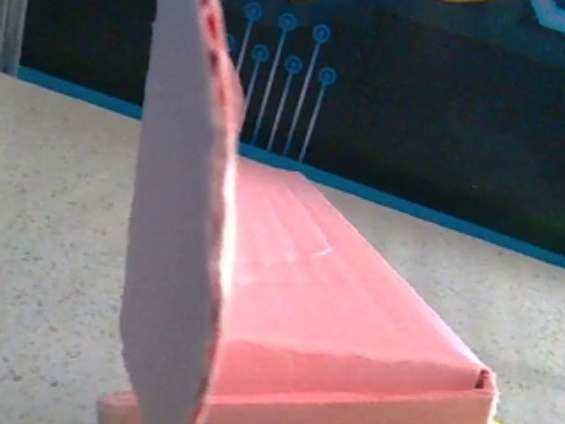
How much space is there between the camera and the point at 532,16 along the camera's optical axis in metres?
0.65

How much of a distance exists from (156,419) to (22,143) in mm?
555

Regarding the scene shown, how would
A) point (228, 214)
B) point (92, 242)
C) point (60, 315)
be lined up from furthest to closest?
point (92, 242) > point (60, 315) > point (228, 214)

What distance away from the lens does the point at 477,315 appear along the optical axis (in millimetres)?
520

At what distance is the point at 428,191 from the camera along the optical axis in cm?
72.4

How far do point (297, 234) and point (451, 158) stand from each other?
632mm

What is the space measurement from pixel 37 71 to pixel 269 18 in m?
0.28

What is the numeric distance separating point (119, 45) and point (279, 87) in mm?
183

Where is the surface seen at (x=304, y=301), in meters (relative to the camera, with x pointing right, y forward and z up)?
(0.002, 0.078, -0.010)

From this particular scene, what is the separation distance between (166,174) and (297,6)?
659mm

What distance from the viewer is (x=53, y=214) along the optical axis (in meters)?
0.48

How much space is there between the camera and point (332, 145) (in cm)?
73.0

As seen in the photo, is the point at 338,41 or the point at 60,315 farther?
the point at 338,41

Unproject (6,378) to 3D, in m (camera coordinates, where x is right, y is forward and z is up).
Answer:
(-0.133, 0.326, -0.080)

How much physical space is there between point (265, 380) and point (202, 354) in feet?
0.05

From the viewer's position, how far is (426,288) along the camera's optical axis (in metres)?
0.54

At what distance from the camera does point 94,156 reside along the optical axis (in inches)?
23.08

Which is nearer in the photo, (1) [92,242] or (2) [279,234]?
(2) [279,234]

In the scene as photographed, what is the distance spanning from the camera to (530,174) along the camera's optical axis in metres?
0.69

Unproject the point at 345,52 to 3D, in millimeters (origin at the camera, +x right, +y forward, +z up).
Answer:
(63, 694, 161)

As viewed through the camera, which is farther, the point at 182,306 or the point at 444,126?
the point at 444,126

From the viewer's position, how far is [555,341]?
51.7 cm

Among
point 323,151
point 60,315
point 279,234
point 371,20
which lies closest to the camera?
point 279,234
